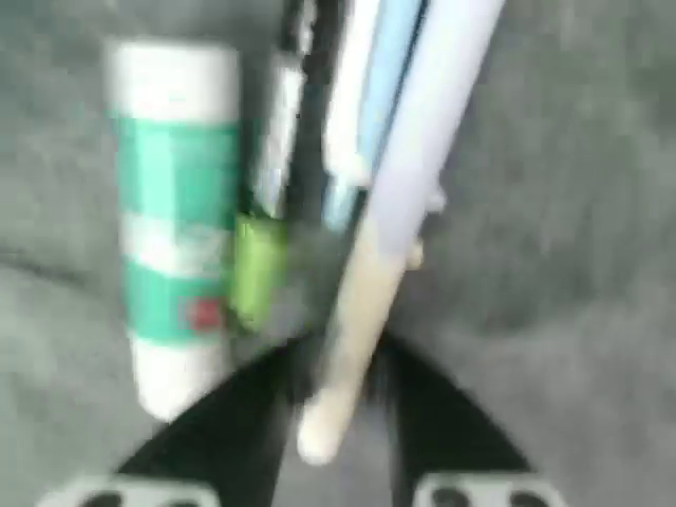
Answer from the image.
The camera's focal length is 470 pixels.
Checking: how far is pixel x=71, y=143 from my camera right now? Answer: Roughly 101 millimeters.
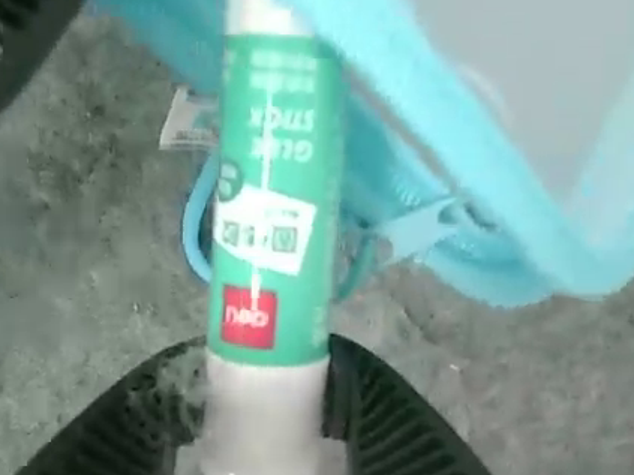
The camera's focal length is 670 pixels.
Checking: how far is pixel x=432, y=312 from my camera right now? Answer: Roughly 249 millimeters.
